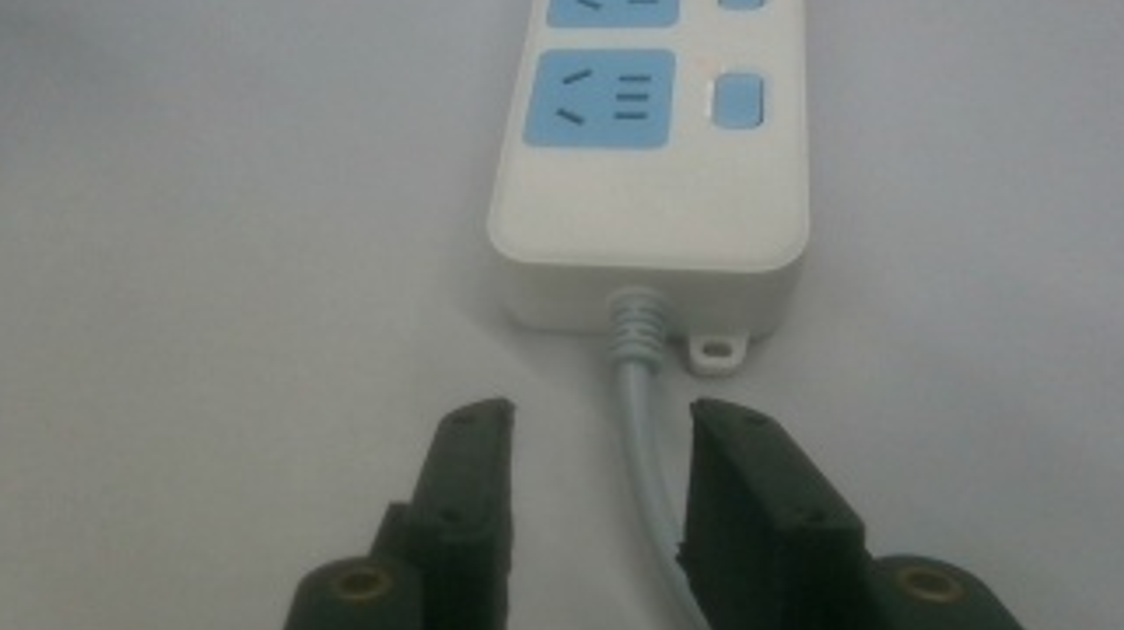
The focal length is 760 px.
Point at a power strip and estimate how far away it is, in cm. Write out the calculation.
Pixel: (653, 183)
Edges: (498, 182), (807, 182)
Apparent size = 807 − 498 = 309 px
Actual size ≈ 6.9 cm
Depth = focal length × actual size ÷ apparent size = 760 × 6.9 ÷ 309 = 17.0 cm
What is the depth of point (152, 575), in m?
0.173
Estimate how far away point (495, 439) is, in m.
0.094
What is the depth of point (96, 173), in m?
0.234
